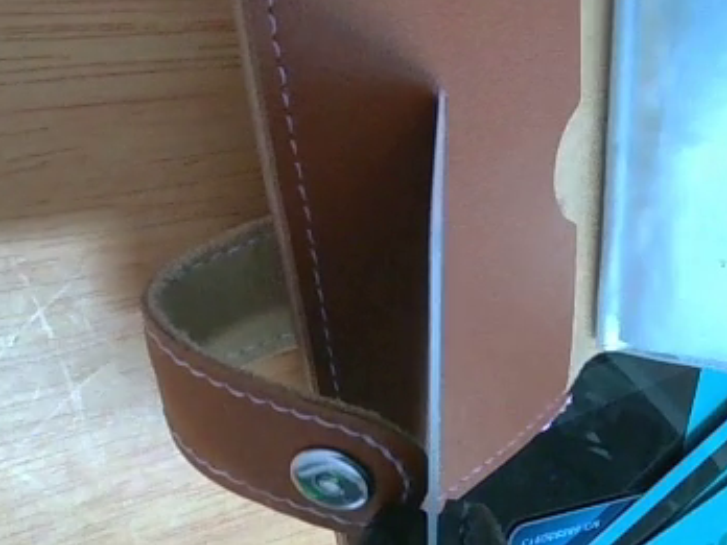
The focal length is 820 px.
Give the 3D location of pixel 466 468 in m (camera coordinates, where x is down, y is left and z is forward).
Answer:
(0.035, -0.019, 0.147)

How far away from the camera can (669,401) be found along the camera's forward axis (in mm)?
201

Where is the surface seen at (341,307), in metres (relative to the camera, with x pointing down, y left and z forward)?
(0.005, 0.003, 0.111)

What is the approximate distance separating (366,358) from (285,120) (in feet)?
0.122

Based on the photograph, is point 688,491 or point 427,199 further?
point 688,491

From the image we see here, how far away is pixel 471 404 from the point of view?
0.465 ft

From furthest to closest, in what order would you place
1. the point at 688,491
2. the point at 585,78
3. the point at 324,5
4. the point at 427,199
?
the point at 688,491, the point at 585,78, the point at 427,199, the point at 324,5

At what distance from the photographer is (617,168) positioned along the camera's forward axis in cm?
15.2

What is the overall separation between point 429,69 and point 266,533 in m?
0.089

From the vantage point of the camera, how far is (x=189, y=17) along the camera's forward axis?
10.4 cm

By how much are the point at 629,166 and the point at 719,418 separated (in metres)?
0.101

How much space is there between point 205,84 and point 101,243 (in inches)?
0.99

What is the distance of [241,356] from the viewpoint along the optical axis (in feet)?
0.412

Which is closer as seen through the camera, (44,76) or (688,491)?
(44,76)

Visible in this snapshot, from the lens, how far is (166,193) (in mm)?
113

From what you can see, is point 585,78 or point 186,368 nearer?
point 186,368

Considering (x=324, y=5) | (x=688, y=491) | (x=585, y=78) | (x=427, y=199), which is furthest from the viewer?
(x=688, y=491)

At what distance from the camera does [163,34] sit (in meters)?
0.104

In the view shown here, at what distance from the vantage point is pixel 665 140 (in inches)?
5.75

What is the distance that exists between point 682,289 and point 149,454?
10.5cm

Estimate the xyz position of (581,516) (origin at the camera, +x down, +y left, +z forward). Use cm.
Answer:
(6.1, -5.5, 20.1)

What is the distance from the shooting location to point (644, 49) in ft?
0.457

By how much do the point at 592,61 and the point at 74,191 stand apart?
0.086 metres
